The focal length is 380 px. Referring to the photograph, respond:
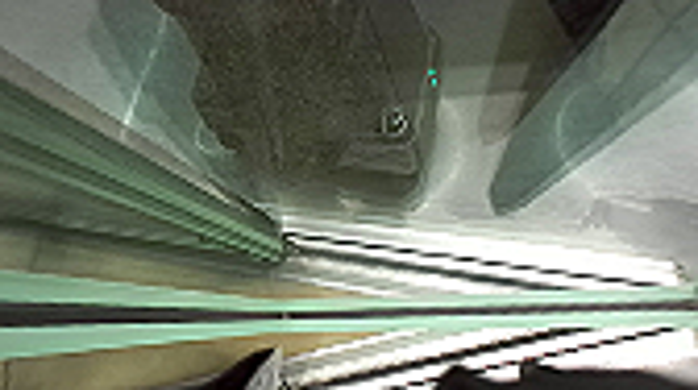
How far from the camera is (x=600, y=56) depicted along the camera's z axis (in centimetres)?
15.8

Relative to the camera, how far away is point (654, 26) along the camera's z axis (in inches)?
5.42

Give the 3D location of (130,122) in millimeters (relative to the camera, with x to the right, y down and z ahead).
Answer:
(-139, -47, 241)

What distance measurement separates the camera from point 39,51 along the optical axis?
0.613 feet

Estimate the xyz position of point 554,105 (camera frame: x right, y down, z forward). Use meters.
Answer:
(0.114, -0.049, 0.207)

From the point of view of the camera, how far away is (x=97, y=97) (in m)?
0.22

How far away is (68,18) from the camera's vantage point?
204 mm

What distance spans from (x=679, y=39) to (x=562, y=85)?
56 millimetres

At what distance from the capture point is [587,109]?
7.42 inches

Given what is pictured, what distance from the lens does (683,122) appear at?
156mm

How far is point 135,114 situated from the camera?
244 mm

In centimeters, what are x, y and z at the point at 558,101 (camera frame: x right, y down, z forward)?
(11.3, -5.0, 20.2)

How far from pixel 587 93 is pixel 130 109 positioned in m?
0.26

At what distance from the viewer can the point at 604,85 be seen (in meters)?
0.17
